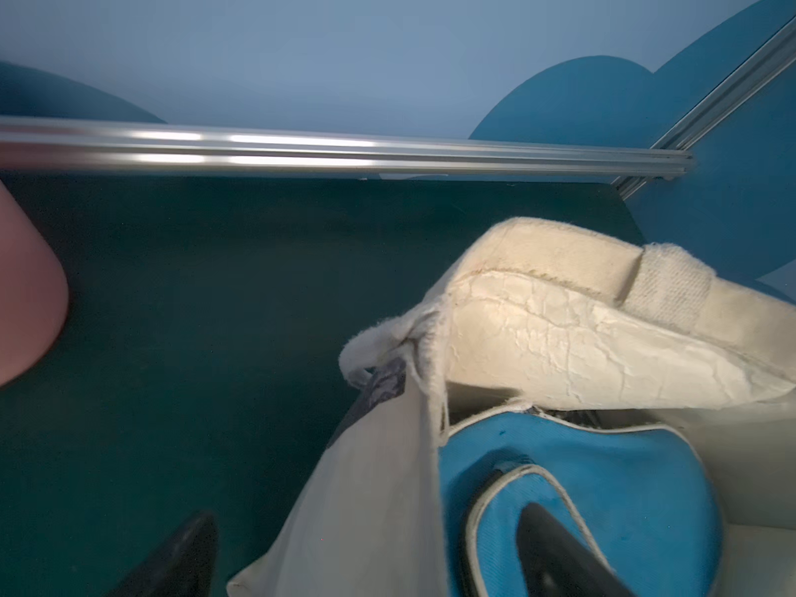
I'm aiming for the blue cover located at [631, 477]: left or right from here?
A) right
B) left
A
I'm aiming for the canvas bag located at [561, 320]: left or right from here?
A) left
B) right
B
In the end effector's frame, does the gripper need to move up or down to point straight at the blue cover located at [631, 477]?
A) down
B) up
A
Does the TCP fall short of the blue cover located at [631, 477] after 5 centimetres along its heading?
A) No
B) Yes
B
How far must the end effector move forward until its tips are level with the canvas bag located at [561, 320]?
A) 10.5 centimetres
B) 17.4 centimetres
A
